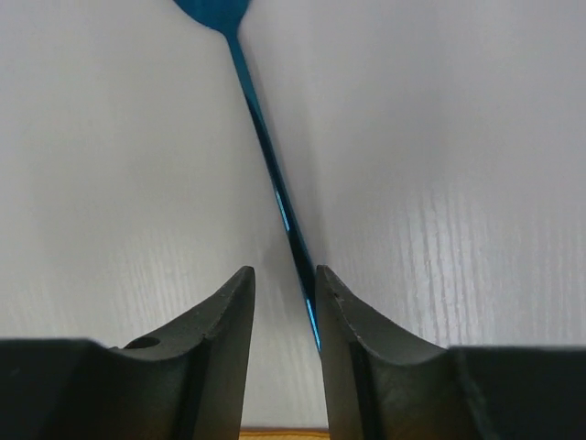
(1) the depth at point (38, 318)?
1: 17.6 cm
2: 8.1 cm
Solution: 1
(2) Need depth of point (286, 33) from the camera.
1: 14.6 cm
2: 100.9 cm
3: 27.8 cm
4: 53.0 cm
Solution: 1
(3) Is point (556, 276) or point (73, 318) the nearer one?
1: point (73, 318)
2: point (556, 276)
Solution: 2
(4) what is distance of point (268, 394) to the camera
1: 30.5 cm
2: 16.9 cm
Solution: 2
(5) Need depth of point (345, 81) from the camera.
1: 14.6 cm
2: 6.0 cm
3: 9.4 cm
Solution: 1
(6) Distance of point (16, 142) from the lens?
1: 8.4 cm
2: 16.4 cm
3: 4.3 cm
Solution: 2
